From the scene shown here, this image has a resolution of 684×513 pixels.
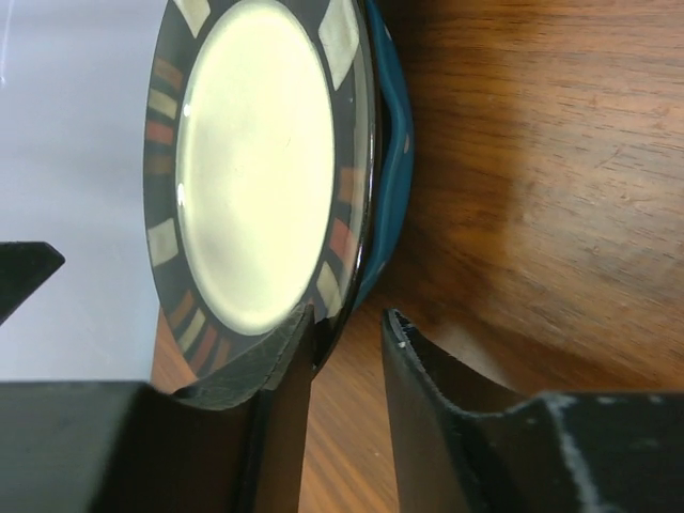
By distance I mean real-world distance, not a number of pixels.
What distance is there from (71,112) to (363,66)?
1.032 ft

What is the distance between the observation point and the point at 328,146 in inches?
6.08

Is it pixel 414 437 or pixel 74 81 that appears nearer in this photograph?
pixel 414 437

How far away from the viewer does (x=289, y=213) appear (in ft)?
0.589

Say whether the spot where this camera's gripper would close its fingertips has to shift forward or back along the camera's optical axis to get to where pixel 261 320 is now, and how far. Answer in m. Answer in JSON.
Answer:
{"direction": "forward", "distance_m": 0.050}

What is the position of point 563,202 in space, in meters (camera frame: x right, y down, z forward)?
(0.068, -0.019, 0.134)

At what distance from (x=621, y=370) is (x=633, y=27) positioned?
0.099 metres

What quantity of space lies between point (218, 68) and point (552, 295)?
194 millimetres

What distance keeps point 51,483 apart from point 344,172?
11.5 cm

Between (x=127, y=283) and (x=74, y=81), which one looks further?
(x=127, y=283)

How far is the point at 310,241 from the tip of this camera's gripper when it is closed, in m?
0.035

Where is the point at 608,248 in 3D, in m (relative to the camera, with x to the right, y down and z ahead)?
(0.077, -0.004, 0.125)

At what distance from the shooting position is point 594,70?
12.6cm

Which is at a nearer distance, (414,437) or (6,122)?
(414,437)

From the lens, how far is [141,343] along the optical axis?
1.506 feet

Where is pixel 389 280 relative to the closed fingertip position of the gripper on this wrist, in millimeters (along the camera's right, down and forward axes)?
(19, -10, 41)

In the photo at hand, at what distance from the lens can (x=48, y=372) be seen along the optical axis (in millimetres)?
413

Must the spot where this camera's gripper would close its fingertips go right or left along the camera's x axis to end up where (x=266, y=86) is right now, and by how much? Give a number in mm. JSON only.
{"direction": "left", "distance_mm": 36}

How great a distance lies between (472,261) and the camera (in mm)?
159

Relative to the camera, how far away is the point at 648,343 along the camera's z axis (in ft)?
0.389

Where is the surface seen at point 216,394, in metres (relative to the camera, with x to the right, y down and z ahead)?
(-0.023, 0.023, 0.072)

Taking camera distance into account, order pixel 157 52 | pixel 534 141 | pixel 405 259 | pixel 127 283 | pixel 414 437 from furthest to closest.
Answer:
1. pixel 127 283
2. pixel 157 52
3. pixel 405 259
4. pixel 534 141
5. pixel 414 437

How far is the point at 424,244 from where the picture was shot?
175 millimetres

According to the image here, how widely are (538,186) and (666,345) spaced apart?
6.0 cm

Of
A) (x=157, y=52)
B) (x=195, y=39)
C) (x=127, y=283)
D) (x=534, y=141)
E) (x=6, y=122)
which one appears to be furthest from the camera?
(x=127, y=283)

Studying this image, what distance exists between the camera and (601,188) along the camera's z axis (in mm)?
126

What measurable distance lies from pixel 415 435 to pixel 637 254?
94 mm
